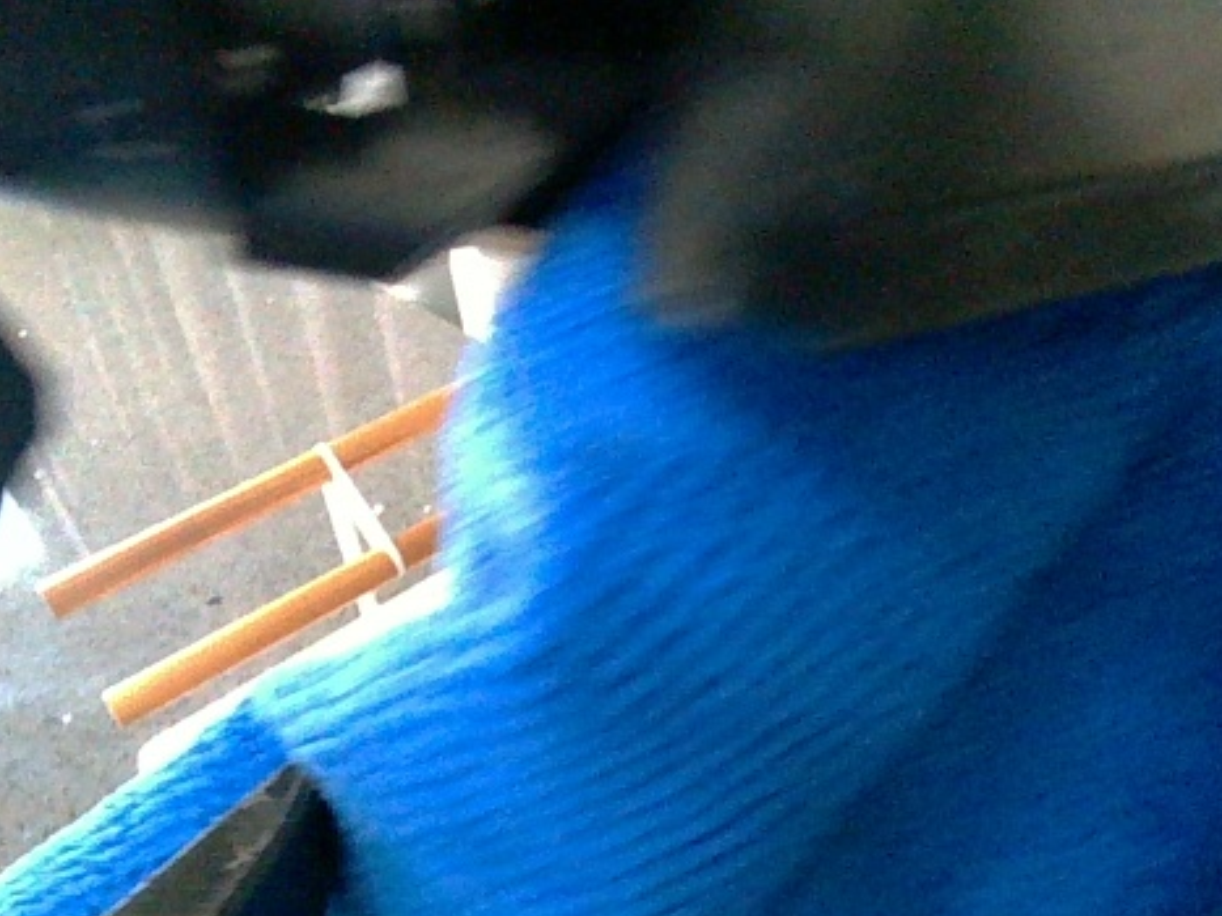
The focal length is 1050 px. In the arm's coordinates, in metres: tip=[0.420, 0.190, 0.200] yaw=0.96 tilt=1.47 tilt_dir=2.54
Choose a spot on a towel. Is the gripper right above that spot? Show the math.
Towel: at (841, 781)
Spot straight below the gripper: (659, 788)
Gap right in the image ≈ 0.013 m
Gap up in the image ≈ -0.014 m
Image right, in the arm's axes = (cos(yaw), sin(yaw)) = (cos(0.96), sin(0.96)) = (0.574, 0.819)
Image up, in the arm's axes = (-sin(yaw), cos(yaw)) = (-0.819, 0.574)
Move = gap right · image right + gap up · image up = 0.013 · (0.574, 0.819) + (-0.014) · (-0.819, 0.574) = (0.019, 0.003) m
Goal = tip + move = (0.420, 0.190) + (0.019, 0.003) = (0.439, 0.193) m
Distance to move = √(0.019² + 0.003²) = 0.019 m
Lined up (within 0.02 m)? 0.019 < 0.02, so yes
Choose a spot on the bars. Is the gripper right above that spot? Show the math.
Bars: at (278, 624)
Spot straight below the gripper: (659, 788)
Gap right in the image ≈ -0.144 m
Gap up in the image ≈ 0.249 m
Image right, in the arm's axes = (cos(yaw), sin(yaw)) = (cos(0.96), sin(0.96)) = (0.574, 0.819)
Image up, in the arm's axes = (-sin(yaw), cos(yaw)) = (-0.819, 0.574)
Move = gap right · image right + gap up · image up = -0.144 · (0.574, 0.819) + 0.249 · (-0.819, 0.574) = (-0.287, 0.025) m
Goal = tip + move = (0.420, 0.190) + (-0.287, 0.025) = (0.133, 0.215) m
Distance to move = √((-0.287)² + 0.025²) = 0.288 m
Lined up (within 0.02 m)? 0.288 ≥ 0.02, so no
